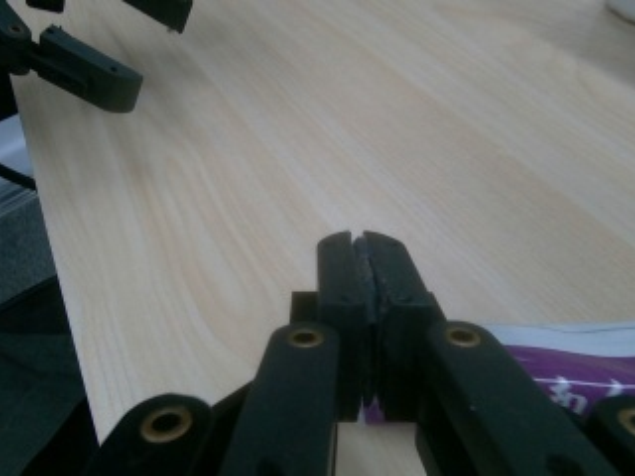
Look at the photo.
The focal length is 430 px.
(1) farther from camera: the spot at pixel (149, 338) or the spot at pixel (153, 197)?
Solution: Of the two, the spot at pixel (149, 338) and the spot at pixel (153, 197), the farther is the spot at pixel (153, 197).
(2) Distance of the spot at pixel (2, 191) from the lens?
Solution: The camera sees the spot at pixel (2, 191) at a depth of 1098 millimetres.
(3) I'm wondering how far the spot at pixel (233, 310) is from the spot at pixel (514, 203).
Solution: Measured in 3D, the distance from the spot at pixel (514, 203) to the spot at pixel (233, 310) is 119 millimetres.
(4) In this picture, how far from the camera is the spot at pixel (514, 203)?
Solution: The spot at pixel (514, 203) appears at a camera distance of 171 millimetres.
